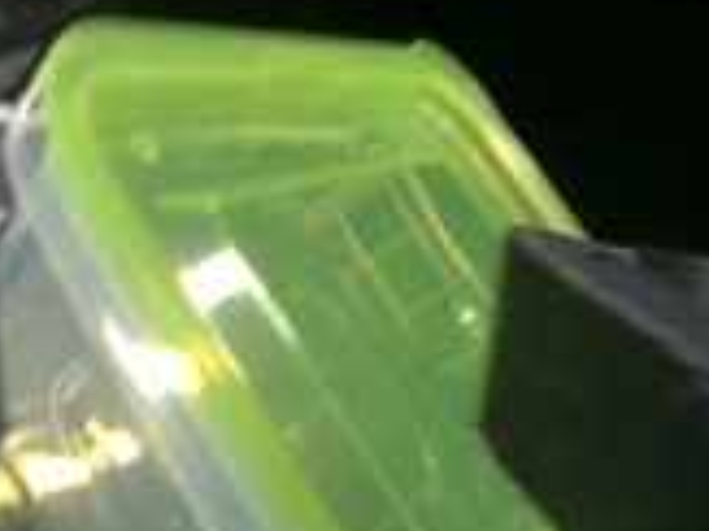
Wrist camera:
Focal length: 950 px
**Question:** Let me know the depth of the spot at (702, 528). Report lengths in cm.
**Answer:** 8.5 cm.

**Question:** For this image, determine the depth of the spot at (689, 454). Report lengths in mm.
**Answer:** 82 mm.

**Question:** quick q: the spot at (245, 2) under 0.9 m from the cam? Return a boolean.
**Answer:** False

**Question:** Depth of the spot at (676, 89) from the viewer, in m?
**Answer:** 1.303 m.

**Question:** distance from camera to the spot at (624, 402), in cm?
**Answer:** 9.1 cm.

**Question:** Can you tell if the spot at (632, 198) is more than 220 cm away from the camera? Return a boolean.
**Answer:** False

